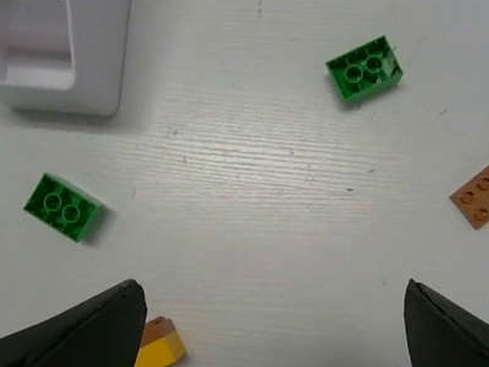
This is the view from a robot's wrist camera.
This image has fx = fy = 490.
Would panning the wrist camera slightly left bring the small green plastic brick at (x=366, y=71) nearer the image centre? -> no
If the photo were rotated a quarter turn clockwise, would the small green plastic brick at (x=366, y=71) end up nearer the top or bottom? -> bottom
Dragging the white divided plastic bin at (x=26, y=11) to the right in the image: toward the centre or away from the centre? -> toward the centre
